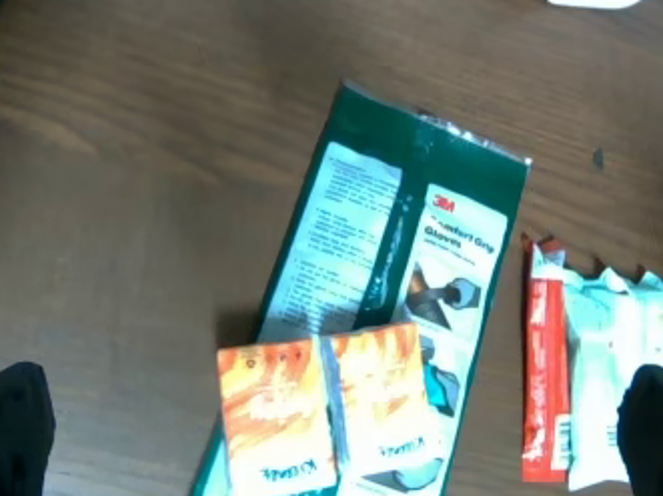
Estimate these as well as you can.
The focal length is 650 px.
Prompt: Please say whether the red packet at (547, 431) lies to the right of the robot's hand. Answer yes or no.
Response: yes

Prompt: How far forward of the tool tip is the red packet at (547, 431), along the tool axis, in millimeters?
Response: 215 millimeters

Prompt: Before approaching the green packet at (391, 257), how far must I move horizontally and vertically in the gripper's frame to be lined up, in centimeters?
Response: 3.7 centimeters right / 15.2 centimeters down

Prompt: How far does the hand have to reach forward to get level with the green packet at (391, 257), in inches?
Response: 10.5 inches

